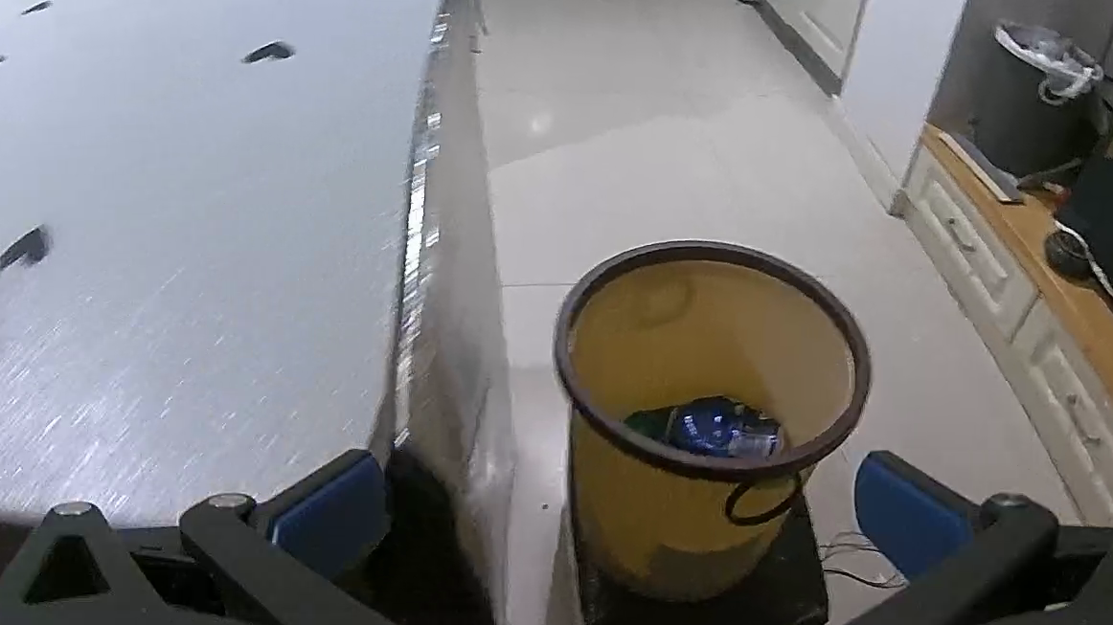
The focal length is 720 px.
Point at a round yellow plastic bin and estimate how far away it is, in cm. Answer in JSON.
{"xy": [666, 324], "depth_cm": 67.7}
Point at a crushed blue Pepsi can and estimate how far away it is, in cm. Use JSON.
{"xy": [714, 423], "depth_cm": 67.6}
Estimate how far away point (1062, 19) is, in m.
1.23
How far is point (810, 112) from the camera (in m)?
1.96
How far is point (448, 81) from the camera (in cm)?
36.8
